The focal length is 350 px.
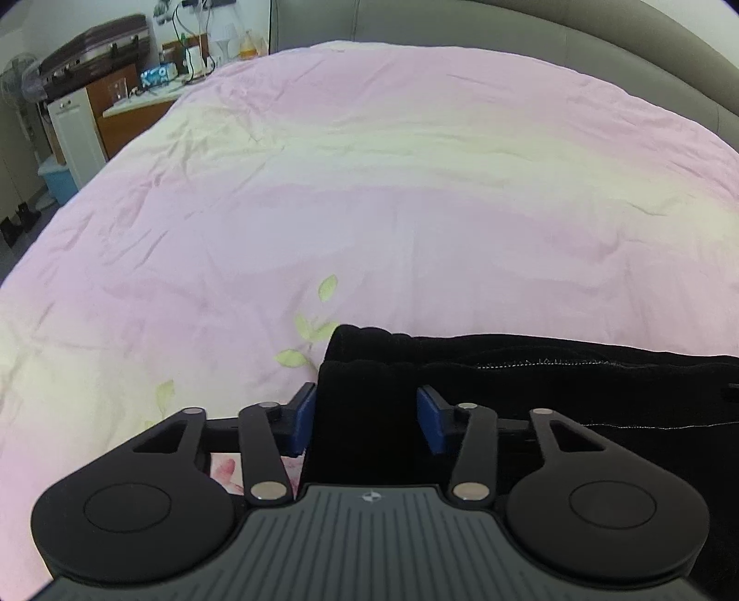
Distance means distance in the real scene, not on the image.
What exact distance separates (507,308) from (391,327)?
107mm

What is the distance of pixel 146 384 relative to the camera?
218 mm

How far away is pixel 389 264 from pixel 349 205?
10.0cm

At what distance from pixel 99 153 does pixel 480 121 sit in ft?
5.057

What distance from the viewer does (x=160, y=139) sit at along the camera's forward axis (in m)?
0.450

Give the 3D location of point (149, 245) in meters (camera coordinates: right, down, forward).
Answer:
(-0.244, -0.065, 0.311)

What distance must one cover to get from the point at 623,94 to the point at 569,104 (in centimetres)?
27.2

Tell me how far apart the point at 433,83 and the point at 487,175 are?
0.937 feet

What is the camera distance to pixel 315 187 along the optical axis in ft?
1.277

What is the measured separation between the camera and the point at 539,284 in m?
0.309

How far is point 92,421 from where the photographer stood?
18.8 centimetres

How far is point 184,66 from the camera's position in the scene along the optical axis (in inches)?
42.37

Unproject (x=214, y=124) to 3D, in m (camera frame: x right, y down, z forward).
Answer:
(-0.282, -0.317, 0.495)

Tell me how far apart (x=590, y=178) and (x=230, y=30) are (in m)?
1.446

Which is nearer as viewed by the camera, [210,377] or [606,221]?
[210,377]

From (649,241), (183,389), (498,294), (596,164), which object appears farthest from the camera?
(596,164)

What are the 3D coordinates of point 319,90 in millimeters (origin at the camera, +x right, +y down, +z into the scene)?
(-106, -413, 563)

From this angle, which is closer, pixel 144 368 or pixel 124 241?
pixel 144 368

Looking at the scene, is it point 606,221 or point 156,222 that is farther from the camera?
point 606,221

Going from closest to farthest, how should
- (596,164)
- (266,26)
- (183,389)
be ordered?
1. (183,389)
2. (596,164)
3. (266,26)

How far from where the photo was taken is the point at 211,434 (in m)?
0.086

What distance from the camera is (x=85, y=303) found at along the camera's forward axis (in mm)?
254

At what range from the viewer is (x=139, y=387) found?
0.215 m
